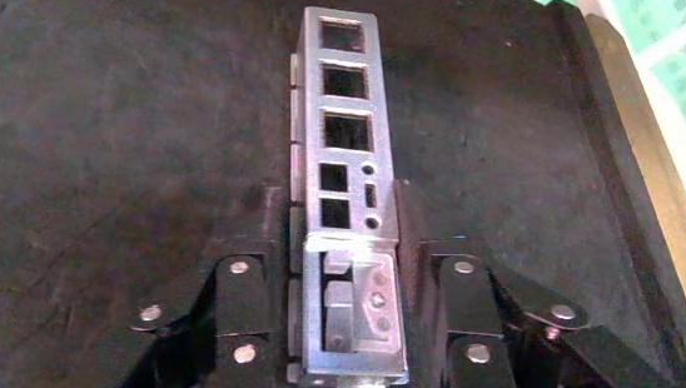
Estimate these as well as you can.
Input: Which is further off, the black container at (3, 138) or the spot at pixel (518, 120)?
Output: spot at pixel (518, 120)
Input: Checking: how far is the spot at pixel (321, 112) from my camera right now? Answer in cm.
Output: 17.4
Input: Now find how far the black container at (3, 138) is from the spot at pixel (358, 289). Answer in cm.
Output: 11.0
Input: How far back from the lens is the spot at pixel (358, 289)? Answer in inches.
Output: 5.8
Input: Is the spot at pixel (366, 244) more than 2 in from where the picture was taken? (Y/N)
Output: Y.
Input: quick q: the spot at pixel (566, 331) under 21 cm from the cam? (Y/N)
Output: Y.
